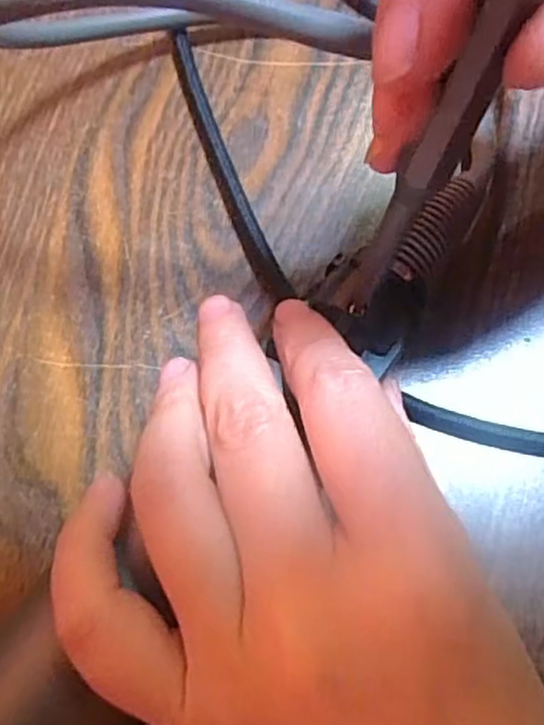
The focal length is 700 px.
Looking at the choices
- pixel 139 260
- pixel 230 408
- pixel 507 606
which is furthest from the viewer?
pixel 139 260

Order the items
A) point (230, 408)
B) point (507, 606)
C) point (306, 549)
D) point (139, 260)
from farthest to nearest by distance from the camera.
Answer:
point (139, 260) > point (507, 606) > point (230, 408) > point (306, 549)

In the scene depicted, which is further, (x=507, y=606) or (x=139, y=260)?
(x=139, y=260)

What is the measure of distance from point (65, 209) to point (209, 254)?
0.047 metres

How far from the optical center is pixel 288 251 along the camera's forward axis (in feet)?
0.700

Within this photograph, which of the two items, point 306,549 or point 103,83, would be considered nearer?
point 306,549

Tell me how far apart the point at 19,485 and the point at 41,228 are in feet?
0.259

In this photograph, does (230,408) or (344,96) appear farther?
(344,96)

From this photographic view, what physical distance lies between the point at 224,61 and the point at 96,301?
93mm

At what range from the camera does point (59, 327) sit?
0.667ft

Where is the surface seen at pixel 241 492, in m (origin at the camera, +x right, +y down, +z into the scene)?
(-0.006, 0.024, 0.126)

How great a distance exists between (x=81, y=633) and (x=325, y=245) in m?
0.135

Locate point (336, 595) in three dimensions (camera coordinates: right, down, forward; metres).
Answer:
(0.010, 0.037, 0.111)

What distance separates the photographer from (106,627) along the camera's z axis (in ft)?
0.399

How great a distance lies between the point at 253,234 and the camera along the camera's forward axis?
0.210 metres

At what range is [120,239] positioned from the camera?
212 mm

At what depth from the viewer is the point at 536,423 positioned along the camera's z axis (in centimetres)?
20.0

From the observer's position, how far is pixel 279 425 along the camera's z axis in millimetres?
133

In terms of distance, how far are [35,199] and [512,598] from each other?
0.180 metres

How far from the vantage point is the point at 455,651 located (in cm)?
11.0

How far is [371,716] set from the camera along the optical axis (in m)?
0.109

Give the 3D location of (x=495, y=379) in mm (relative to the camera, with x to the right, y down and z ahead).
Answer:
(64, 5, 204)

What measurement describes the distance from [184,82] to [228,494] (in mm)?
155
